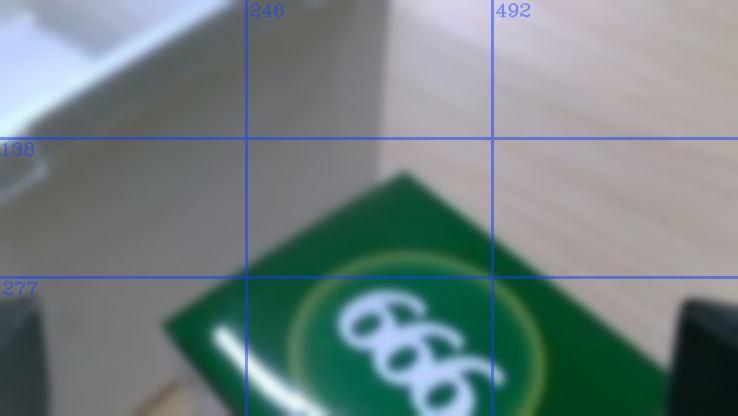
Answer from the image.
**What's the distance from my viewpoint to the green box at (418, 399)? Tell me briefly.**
Roughly 6.3 inches.

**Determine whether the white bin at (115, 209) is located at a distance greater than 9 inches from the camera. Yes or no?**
No.

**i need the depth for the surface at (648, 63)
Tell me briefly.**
Roughly 13.8 inches from the viewpoint.

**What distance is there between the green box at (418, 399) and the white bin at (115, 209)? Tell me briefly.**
Roughly 3.1 inches in a straight line.

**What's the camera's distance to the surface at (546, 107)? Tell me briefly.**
About 13.1 inches from the camera.

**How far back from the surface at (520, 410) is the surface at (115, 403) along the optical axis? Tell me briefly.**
Looks like 2.3 inches.

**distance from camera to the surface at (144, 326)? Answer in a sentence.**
I'd estimate 8.3 inches.

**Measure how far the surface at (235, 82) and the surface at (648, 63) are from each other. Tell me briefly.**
Best guess: 8.7 inches.

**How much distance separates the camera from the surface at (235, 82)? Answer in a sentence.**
I'd say 7.3 inches.

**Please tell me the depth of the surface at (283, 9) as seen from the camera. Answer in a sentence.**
It's about 7.0 inches away.

